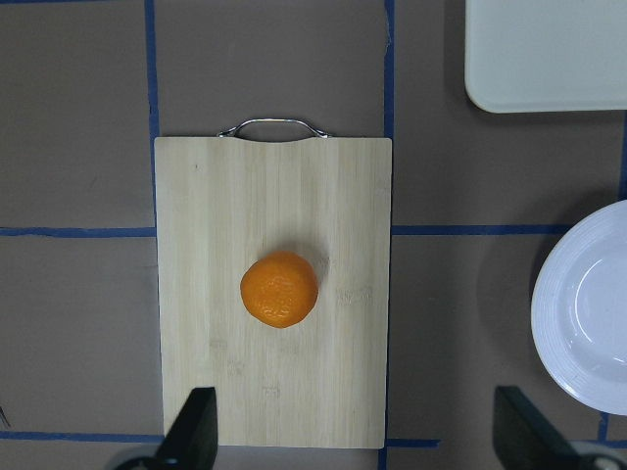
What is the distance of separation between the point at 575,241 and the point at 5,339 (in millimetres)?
614

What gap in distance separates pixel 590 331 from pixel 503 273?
10.5cm

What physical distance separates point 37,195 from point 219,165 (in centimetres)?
20.3

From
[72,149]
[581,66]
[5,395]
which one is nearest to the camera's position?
[581,66]

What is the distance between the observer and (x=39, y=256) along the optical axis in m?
0.49

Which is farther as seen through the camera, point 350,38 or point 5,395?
point 5,395

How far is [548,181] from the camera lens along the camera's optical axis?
46.4 centimetres

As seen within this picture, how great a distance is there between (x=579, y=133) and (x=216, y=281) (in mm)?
401

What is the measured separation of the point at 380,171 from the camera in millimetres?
461

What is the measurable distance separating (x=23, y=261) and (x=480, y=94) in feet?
1.69

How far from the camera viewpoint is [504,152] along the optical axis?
462 mm

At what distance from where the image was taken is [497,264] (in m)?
0.48

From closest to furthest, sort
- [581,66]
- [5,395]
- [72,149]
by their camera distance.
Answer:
[581,66]
[72,149]
[5,395]

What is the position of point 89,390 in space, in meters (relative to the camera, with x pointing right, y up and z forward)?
(-0.255, -0.173, 0.511)

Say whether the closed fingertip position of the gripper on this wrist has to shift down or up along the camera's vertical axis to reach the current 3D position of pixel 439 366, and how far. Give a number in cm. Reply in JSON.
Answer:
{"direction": "down", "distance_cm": 8.3}

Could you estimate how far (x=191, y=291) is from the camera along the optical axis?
482mm

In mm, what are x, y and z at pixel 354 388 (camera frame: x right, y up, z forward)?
(41, -162, 487)

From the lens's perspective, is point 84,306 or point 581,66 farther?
point 84,306

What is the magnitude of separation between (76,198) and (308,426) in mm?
349

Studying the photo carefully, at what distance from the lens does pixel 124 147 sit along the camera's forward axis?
1.566 ft

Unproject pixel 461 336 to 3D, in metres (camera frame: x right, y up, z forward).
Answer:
(0.156, -0.107, 0.486)

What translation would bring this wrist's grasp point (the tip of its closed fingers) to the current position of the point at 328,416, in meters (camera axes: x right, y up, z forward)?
(0.001, -0.137, 0.331)

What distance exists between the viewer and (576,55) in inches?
17.57

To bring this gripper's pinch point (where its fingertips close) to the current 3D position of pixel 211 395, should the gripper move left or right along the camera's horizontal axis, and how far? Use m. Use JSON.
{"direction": "left", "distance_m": 0.045}

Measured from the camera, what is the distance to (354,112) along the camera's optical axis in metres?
0.46

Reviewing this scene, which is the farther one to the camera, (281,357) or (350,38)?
(281,357)

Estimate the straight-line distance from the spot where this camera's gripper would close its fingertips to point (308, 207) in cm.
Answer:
32.0
